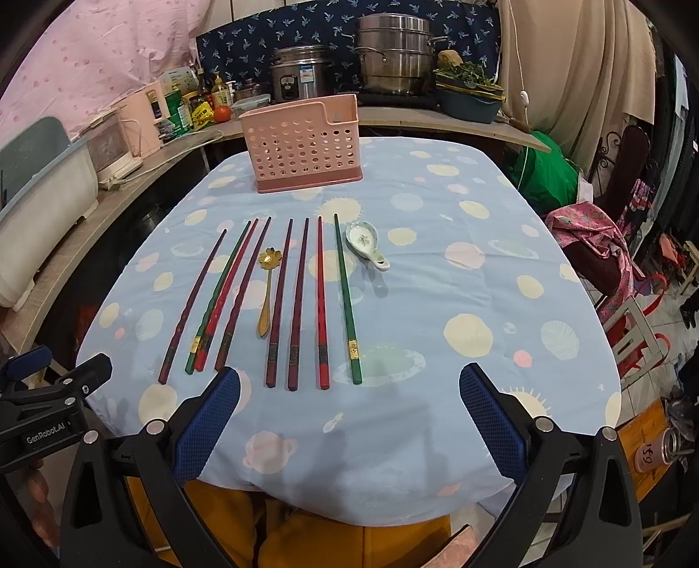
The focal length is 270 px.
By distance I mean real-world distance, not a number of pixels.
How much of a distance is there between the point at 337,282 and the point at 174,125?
958mm

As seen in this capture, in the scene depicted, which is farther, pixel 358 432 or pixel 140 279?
pixel 140 279

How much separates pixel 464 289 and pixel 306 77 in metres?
0.979

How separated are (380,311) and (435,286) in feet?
0.211

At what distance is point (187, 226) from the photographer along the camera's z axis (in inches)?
15.40

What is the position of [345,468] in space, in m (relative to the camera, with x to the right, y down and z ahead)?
(-0.004, 0.124, 0.164)

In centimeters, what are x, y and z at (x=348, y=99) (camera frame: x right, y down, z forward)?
(-0.5, -32.6, 37.0)

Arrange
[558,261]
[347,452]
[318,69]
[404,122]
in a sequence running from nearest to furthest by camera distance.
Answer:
1. [347,452]
2. [558,261]
3. [404,122]
4. [318,69]

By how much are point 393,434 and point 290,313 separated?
0.147m

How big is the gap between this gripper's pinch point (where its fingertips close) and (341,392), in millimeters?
86

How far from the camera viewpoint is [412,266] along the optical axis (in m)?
0.289

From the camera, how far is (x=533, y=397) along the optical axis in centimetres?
18.0

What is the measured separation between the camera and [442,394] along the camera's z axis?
196mm

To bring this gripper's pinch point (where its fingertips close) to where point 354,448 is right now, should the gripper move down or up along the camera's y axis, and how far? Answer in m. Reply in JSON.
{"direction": "down", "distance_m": 0.076}

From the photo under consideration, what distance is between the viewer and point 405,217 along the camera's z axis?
35.0 centimetres

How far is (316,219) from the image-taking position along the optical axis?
36.1 centimetres

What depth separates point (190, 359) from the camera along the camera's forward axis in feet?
0.740

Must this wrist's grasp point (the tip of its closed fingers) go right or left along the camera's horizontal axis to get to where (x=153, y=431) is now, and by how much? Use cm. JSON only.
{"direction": "left", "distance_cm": 6.2}

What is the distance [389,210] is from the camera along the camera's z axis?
1.190 feet

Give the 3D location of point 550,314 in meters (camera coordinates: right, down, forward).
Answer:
(0.212, 0.023, 0.232)

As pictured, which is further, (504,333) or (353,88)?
(353,88)

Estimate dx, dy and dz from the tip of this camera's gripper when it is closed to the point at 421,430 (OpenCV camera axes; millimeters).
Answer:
(51, 65, 49)

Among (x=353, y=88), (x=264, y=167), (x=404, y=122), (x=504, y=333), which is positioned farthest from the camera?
(x=353, y=88)

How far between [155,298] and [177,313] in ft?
0.191

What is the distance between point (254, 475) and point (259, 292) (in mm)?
184

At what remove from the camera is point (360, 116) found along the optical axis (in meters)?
0.670
